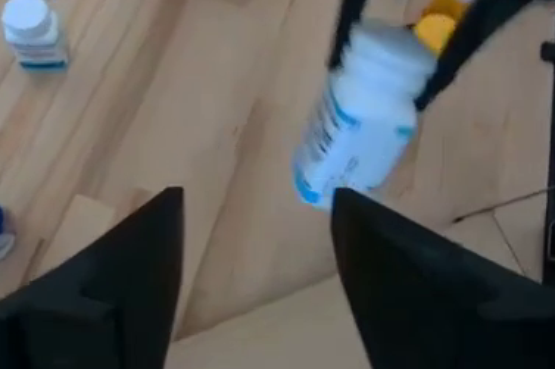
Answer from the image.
<question>If the white bottle @ column 362, row 121 were nudged slightly leftward in the image, would it get farther sideways from the white cap @ column 27, row 11?
A: yes
B: no</question>
<answer>B: no</answer>
<question>Under the convention that brightness falls off with distance from the lens in a depth image, which object shows up more brightly, the white cap @ column 27, row 11 or the white bottle @ column 362, row 121?
A: the white cap
B: the white bottle</question>
<answer>B: the white bottle</answer>
<question>Sorting items by how far they are from the camera, farthest first, does the white bottle @ column 362, row 121 come after the white cap @ column 27, row 11?
A: yes
B: no</question>
<answer>A: yes</answer>
<question>If I pad the canvas so the white cap @ column 27, row 11 ends up centred, which side needs no padding, right or left?
A: right
B: left</question>
<answer>A: right</answer>
